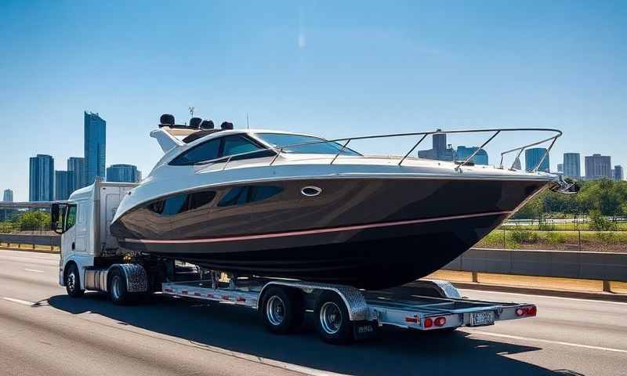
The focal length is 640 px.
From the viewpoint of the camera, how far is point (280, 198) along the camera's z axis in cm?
966

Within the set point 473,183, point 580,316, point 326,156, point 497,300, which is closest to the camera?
point 473,183

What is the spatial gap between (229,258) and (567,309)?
7.01 m

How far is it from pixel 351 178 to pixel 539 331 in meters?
4.20

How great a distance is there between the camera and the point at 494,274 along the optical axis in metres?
19.6

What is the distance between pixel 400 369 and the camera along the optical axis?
758cm

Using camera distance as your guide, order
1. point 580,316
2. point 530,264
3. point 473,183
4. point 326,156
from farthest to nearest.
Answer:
point 530,264 → point 580,316 → point 326,156 → point 473,183

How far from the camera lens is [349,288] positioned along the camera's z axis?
9.14m

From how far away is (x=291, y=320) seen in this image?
987 cm

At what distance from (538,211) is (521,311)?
38.3 m

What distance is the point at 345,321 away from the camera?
8883mm

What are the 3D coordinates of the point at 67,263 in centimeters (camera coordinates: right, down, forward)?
(-627, 193, 1625)

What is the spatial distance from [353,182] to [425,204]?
1028 mm

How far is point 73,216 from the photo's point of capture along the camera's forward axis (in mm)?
16312

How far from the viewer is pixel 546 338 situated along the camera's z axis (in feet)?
31.7

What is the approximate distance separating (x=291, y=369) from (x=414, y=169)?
9.99 feet

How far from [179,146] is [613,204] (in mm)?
58397

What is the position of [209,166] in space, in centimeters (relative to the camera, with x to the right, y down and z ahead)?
(-189, -39, 1157)

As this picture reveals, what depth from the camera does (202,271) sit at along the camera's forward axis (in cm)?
1367

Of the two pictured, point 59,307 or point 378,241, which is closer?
point 378,241

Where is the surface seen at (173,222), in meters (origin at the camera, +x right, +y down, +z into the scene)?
(-2.68, 0.67, 12.21)

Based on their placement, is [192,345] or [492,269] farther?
[492,269]

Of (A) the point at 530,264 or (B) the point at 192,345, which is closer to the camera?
(B) the point at 192,345
